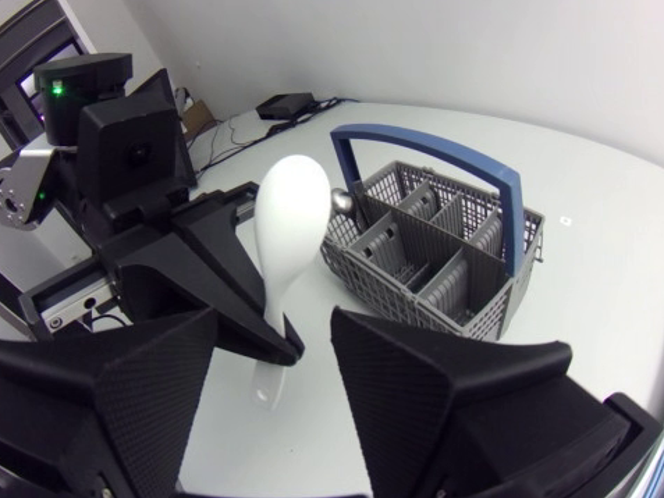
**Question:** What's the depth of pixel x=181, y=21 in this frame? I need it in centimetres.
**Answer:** approx. 128.6 cm

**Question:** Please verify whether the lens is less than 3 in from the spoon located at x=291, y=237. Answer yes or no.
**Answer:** no

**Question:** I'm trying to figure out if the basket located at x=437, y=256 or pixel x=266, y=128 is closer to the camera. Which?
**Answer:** the basket located at x=437, y=256

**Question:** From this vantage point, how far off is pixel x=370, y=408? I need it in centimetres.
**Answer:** approx. 8.9 cm

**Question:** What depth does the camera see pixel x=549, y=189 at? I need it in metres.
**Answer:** approx. 0.423 m

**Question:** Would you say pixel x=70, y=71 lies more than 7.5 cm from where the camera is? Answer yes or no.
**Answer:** yes

